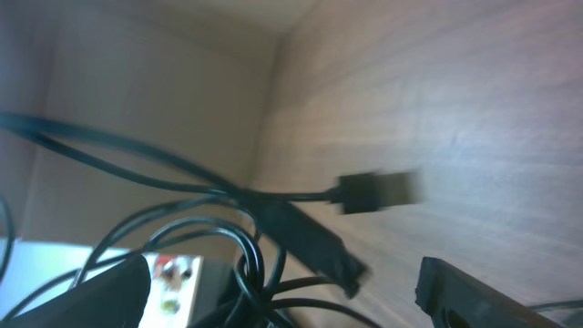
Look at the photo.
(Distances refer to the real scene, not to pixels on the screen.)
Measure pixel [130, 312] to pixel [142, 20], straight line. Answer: 38.8 inches
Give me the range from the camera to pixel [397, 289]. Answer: 15.0 inches
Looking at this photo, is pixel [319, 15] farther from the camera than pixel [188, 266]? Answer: no
